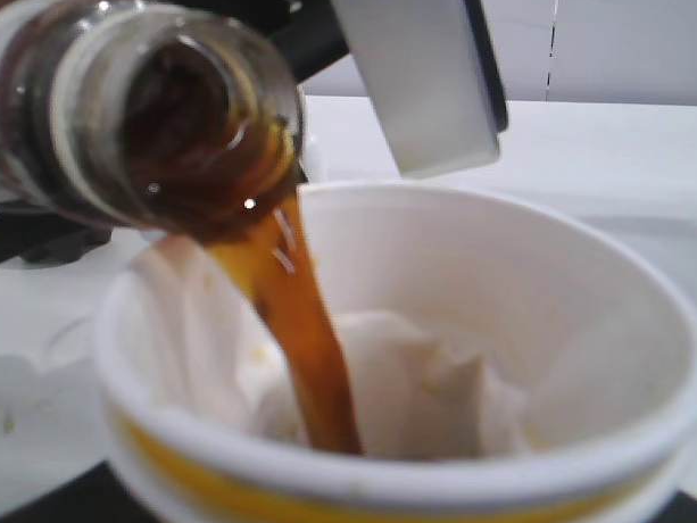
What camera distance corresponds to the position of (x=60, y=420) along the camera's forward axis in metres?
0.218

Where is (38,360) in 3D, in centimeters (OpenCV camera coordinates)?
(-13.7, 4.4, 25.1)

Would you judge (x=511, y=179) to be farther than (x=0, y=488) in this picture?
Yes

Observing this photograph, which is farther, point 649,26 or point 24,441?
point 649,26

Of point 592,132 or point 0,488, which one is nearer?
point 0,488

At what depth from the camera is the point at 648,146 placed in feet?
1.433

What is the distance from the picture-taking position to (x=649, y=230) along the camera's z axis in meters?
0.324

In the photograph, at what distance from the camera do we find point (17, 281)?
1.028ft

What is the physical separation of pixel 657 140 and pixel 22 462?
468 millimetres

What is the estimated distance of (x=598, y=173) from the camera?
398mm

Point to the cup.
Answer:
[486, 271]

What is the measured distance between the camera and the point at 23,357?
0.254m

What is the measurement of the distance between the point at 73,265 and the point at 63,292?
0.029 metres

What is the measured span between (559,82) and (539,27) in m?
0.058

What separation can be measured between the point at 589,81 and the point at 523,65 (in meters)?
0.066

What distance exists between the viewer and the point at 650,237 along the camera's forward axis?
31.7 centimetres

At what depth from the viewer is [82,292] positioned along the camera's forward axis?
29.7cm

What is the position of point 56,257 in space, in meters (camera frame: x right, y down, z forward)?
(-0.169, -0.002, 0.327)
